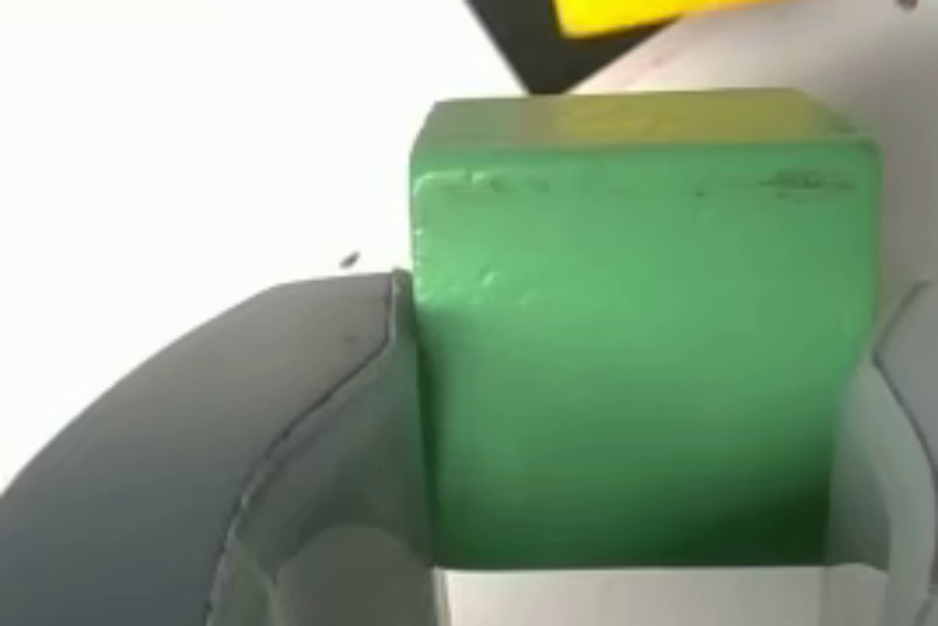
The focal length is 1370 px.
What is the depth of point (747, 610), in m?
0.332
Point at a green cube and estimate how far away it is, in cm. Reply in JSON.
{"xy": [642, 267], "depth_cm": 10.4}
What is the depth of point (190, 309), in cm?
31.1
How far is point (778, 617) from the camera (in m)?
0.332
